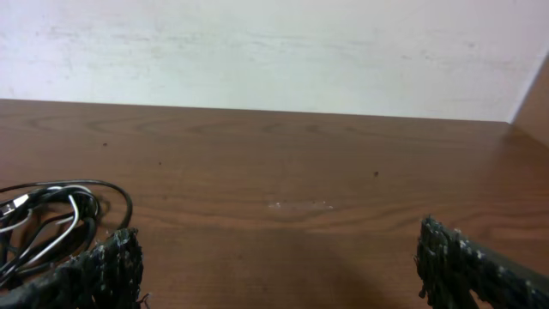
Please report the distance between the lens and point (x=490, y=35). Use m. 0.526 m
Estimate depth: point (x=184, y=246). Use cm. 29.3 cm
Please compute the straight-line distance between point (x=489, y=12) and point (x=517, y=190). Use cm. 33.3 cm
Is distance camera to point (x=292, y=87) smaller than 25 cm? No
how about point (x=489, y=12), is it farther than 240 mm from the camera Yes
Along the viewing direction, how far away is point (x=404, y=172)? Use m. 0.426 m
